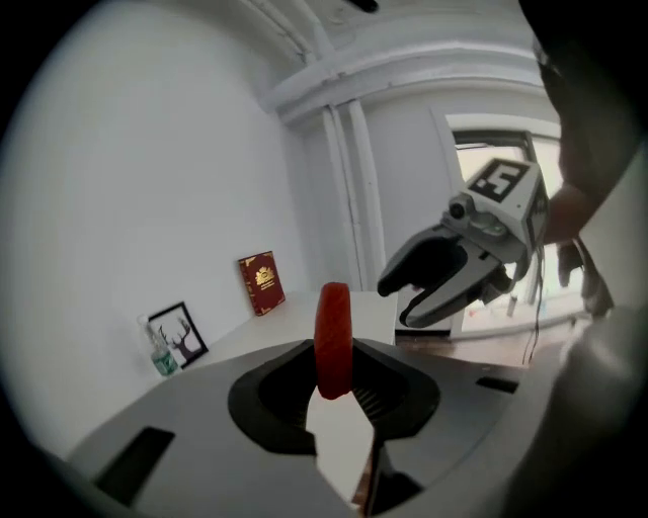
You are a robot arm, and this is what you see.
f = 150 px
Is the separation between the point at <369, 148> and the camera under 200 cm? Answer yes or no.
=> yes
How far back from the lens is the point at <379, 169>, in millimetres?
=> I'd estimate 922 mm.
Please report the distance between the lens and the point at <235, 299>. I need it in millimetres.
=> Its depth is about 598 mm.
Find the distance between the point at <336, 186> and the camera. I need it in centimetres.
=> I'd say 94.2 cm.
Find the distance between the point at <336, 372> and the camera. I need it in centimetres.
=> The camera is 8.2 cm from the point at <336, 372>.
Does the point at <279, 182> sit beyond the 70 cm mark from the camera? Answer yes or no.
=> yes
